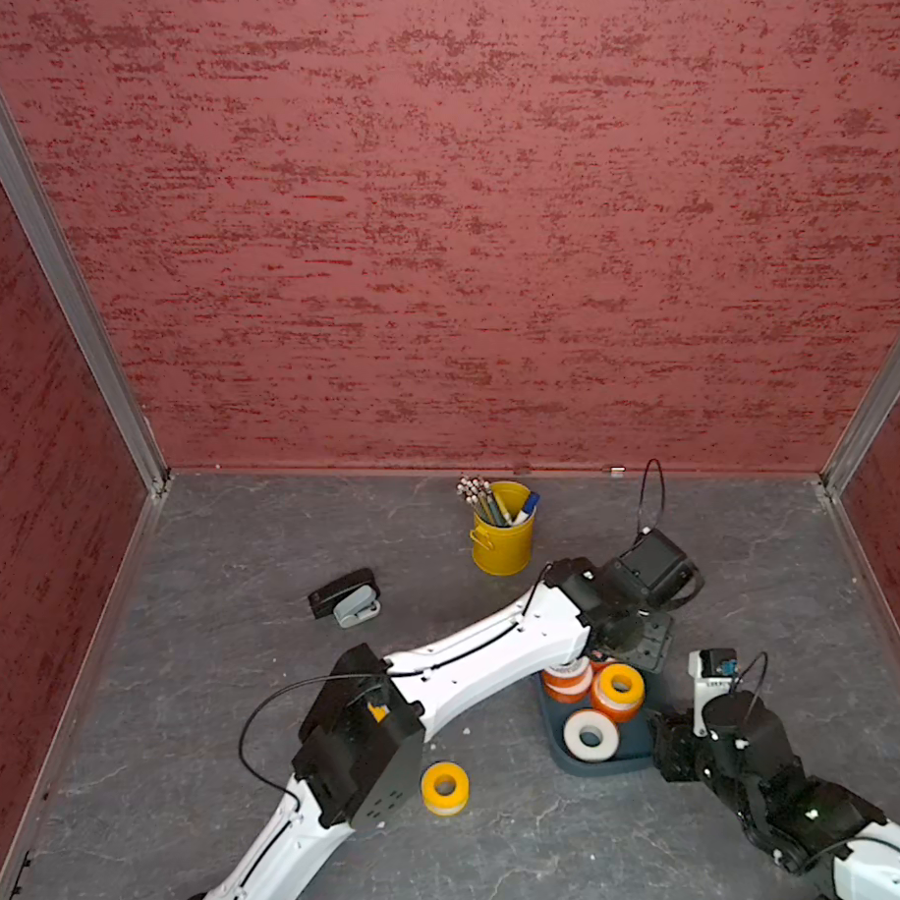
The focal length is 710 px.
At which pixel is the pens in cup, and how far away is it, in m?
(477, 490), 0.979 m
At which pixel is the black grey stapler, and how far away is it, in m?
(354, 600), 1.019 m
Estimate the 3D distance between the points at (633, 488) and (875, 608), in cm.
42.0
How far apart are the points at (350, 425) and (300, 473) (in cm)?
13.4
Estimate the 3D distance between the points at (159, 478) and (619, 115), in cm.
92.1
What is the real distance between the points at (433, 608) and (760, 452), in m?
0.642
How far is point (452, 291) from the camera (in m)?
0.995
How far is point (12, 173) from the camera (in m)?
0.854
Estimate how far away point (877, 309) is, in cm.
102.4
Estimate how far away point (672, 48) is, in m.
0.767
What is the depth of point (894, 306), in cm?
101.8
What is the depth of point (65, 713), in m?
0.999
